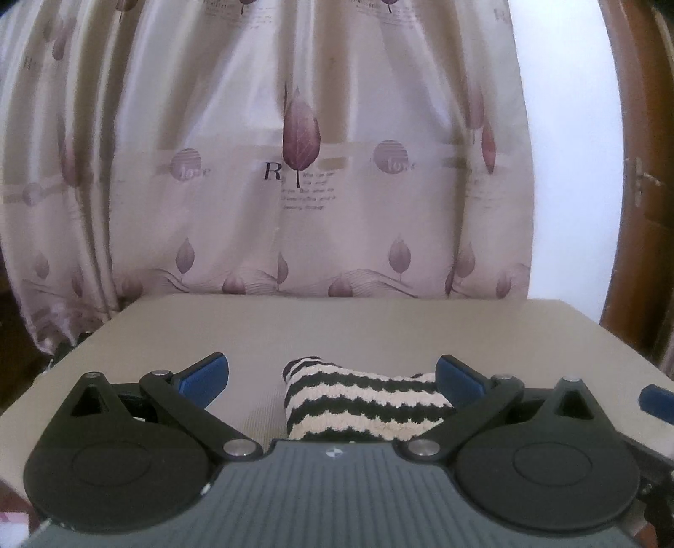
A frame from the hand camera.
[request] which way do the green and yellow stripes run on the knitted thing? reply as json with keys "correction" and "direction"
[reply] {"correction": "the stripes are black and cream, not green and yellow", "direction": "roughly horizontal, with wavy edges"}
[request] What's the distance from my viewpoint to the bare white wall at x=565, y=169 in inches? Just the number.
[reply] 25.1
[request] distance camera point x=408, y=146
I need it in inches. Just the number.
[reply] 24.7
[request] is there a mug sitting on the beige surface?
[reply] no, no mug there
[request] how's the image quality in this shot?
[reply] it's a bit soft and grainy, with a washed-out look in the brighter areas.
